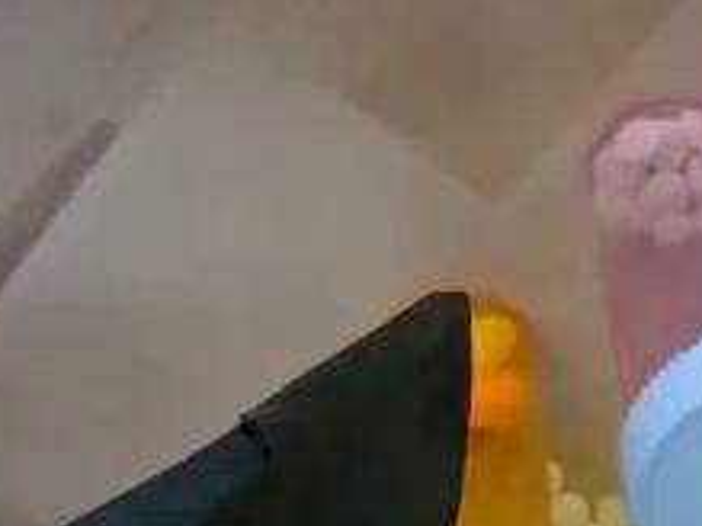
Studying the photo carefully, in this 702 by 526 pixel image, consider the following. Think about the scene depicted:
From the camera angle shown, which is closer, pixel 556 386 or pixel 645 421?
pixel 645 421

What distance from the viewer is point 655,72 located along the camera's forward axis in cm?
13.7

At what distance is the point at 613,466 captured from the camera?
17.6 centimetres

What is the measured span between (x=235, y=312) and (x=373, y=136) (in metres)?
0.037

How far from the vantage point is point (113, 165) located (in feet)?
0.511

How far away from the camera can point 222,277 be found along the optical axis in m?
0.165

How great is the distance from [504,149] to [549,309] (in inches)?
1.14

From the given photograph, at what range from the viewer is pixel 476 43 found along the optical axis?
13.9 cm

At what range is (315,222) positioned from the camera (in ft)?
0.516

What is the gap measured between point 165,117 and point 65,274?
0.103ft

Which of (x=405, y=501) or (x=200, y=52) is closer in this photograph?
(x=405, y=501)

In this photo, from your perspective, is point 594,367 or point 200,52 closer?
point 200,52

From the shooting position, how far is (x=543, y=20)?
136 millimetres

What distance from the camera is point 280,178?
15.4cm

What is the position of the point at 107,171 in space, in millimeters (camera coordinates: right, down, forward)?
(-33, -13, 156)

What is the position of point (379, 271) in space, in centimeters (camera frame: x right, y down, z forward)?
(0.5, 0.1, 16.1)

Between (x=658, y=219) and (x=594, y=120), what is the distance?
17 millimetres

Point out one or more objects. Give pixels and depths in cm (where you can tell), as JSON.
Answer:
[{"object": "orange bottle", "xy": [498, 421], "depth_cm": 15.0}, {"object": "upright pink medicine bottle", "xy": [697, 274]}]
